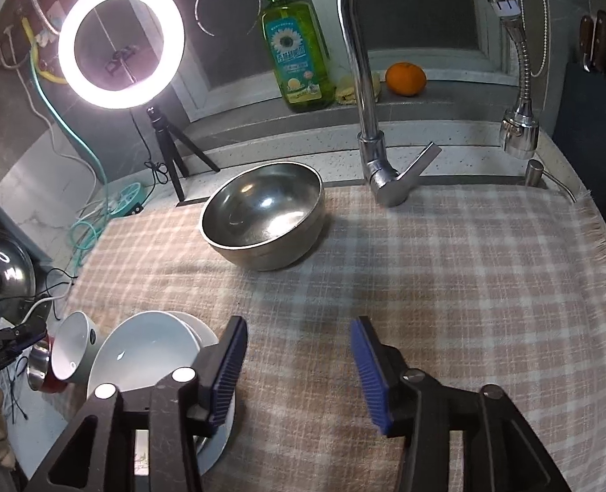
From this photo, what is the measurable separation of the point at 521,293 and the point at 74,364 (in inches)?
23.41

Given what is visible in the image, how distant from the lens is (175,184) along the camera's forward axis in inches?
20.45

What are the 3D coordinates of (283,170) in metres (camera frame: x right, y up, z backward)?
(-0.024, 0.097, -0.342)

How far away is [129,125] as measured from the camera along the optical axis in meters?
0.518

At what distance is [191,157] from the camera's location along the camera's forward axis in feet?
1.865

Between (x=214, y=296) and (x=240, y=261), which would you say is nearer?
(x=240, y=261)

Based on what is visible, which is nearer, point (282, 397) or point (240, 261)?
point (282, 397)

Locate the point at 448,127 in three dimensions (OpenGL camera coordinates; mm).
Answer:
(261, 215, -412)

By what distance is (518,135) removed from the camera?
21.7 cm

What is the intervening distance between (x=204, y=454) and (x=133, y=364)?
0.475 feet

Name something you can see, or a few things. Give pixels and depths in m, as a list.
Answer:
- steel bowl [262,219]: 0.344 m
- green soap bottle [292,45]: 0.356 m
- checked cloth [452,276]: 0.258 m
- plates [149,351]: 0.265 m
- tripod [165,138]: 0.464 m
- tap [368,75]: 0.258 m

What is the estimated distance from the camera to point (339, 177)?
45.5 cm

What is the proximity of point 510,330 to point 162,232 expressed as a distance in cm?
52.1

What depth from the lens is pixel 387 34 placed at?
439 mm

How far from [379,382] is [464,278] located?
232 millimetres

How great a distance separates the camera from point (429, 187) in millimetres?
342

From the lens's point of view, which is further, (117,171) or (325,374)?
(117,171)

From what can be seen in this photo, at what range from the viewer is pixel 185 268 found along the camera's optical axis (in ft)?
1.193
